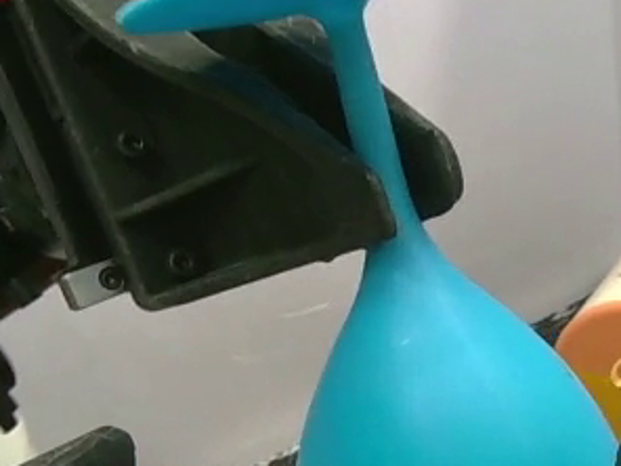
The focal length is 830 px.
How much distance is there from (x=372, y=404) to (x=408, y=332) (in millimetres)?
15

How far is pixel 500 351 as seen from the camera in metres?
0.152

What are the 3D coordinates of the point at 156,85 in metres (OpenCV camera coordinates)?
(-0.033, -0.032, 0.194)

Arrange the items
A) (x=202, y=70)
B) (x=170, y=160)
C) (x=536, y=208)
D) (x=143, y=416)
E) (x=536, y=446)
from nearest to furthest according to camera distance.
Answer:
(x=536, y=446)
(x=202, y=70)
(x=170, y=160)
(x=143, y=416)
(x=536, y=208)

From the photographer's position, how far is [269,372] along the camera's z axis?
98.1 cm

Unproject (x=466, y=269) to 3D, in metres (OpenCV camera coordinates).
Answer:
(0.198, 0.046, 1.038)

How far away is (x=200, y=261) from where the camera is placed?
205 millimetres

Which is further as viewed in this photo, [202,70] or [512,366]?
[202,70]

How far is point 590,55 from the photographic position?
100.4cm

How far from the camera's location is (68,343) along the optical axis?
2.892 ft

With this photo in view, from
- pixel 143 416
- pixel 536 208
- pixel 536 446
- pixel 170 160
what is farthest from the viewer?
pixel 536 208

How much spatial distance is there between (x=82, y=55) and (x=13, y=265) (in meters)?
0.147

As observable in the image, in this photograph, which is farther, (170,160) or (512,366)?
(170,160)

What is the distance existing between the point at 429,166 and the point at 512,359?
4.0 cm

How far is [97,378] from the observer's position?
35.70 inches

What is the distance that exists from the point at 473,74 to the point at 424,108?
70mm

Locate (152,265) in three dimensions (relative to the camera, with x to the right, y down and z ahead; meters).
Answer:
(-0.037, 0.008, 0.203)

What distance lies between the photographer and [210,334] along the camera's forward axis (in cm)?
93.8

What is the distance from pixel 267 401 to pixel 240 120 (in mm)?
853

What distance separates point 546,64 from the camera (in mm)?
984

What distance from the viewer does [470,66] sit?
949mm

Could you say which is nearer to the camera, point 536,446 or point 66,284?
point 536,446

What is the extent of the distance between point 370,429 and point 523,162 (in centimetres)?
91.3
